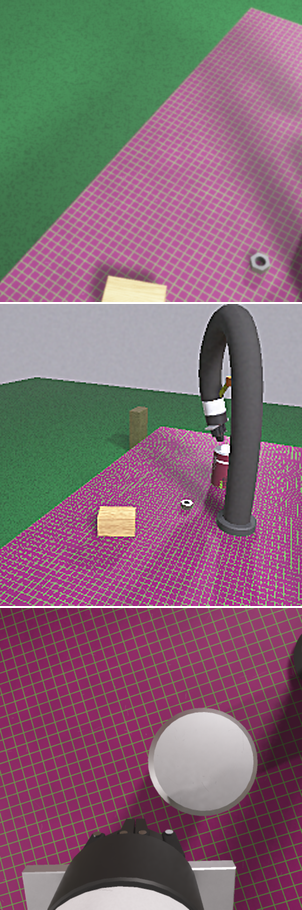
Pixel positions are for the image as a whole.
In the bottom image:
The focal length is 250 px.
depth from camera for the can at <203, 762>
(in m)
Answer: 0.169 m.
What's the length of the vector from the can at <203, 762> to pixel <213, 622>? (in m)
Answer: 0.200 m.
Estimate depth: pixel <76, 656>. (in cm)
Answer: 29.6 cm.
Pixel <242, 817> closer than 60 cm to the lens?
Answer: Yes.
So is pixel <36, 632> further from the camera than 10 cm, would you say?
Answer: Yes.
